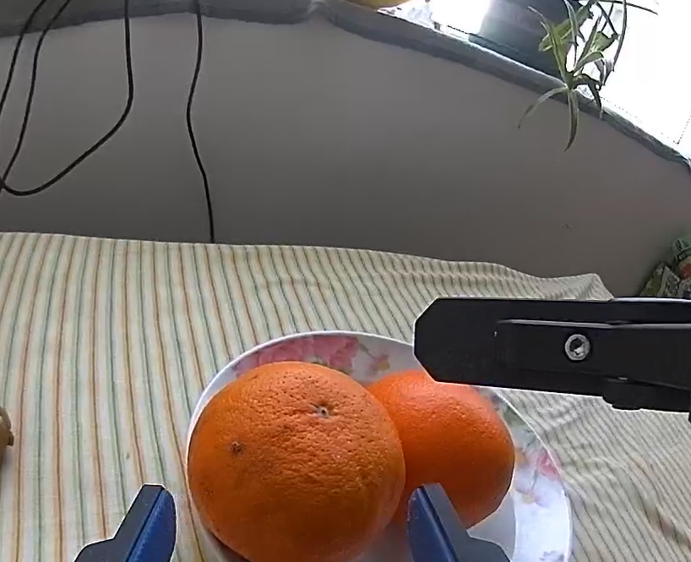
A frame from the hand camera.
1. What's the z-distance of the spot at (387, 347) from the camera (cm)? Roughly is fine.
around 28 centimeters
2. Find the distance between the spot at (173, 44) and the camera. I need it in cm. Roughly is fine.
around 41 centimeters
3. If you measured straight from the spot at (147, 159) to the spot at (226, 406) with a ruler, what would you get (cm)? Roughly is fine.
around 37 centimeters
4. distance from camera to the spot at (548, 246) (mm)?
around 716 millimeters
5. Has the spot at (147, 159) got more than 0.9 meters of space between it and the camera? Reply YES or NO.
NO
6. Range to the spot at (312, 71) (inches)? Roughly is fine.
around 19 inches
